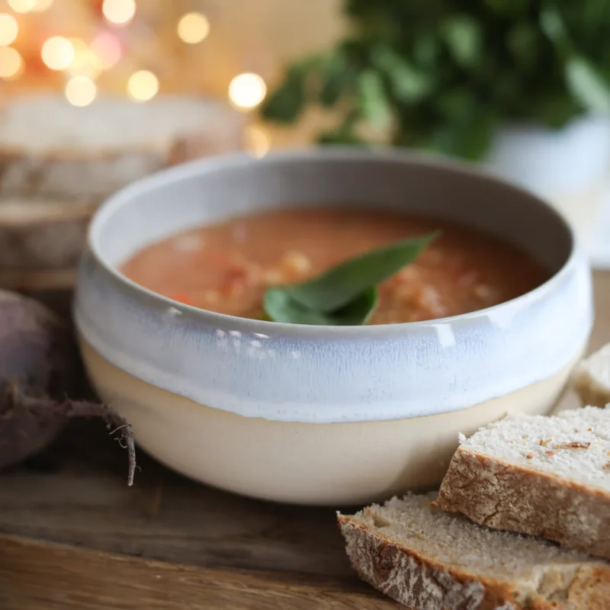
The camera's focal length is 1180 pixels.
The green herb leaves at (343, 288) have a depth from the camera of 397 mm.
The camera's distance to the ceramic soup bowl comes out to 336 mm.
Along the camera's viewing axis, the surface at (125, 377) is 361 mm out.
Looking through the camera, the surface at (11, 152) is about 575 mm away.
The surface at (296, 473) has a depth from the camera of 348 mm.
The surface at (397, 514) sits 349 mm from the camera.
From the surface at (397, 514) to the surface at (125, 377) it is 92 mm.
